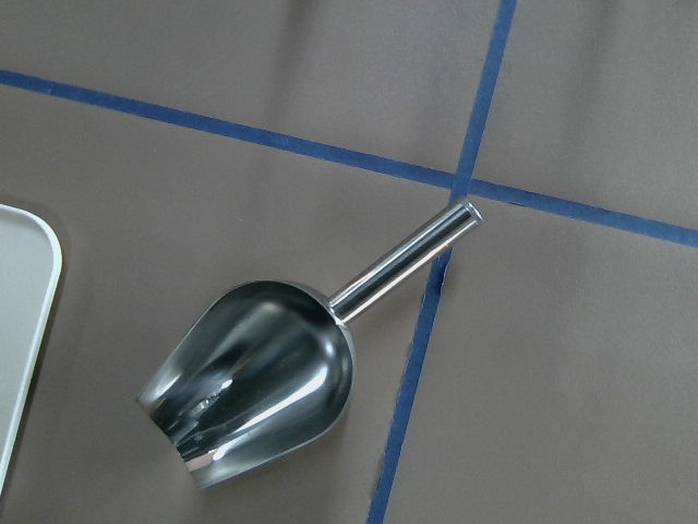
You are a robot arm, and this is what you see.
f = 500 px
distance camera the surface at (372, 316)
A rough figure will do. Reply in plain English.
Around 32 cm.
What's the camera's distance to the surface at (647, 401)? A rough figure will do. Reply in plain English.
The surface at (647, 401) sits about 31 cm away.
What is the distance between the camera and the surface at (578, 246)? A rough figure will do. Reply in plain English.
Maybe 31 cm.
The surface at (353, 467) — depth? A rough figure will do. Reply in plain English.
It's roughly 32 cm from the lens.
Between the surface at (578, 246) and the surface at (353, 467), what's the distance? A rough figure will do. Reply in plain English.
Looks like 20 cm.
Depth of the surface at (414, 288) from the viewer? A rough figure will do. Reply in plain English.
Looks like 32 cm.
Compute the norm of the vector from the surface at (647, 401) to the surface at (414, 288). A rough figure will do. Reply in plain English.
Straight line: 16 cm.
